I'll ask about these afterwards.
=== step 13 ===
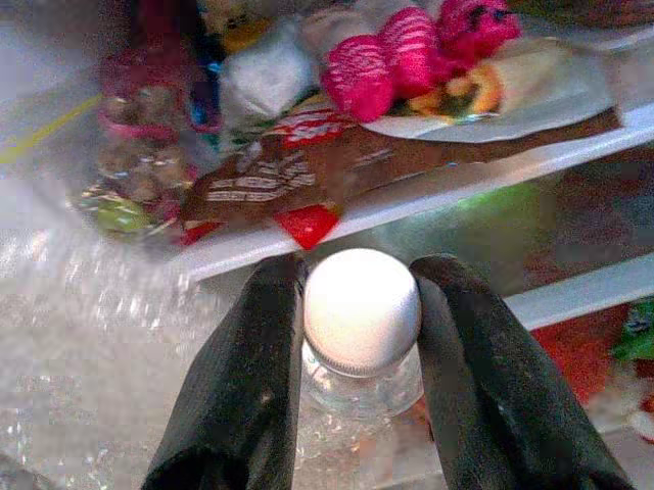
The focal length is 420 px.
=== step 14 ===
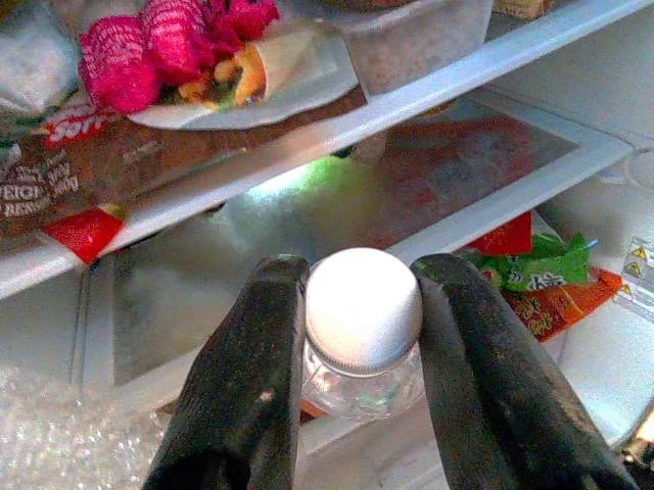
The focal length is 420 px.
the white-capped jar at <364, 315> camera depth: 0.09 m
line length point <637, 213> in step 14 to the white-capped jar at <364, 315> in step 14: 0.49 m
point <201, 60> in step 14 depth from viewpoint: 0.21 m
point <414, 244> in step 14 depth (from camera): 0.40 m
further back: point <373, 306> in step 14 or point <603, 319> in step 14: point <603, 319> in step 14
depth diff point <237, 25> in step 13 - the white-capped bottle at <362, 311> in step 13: 0.21 m
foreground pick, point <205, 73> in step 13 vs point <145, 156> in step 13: point <145, 156> in step 13
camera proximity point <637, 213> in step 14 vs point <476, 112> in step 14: point <637, 213> in step 14
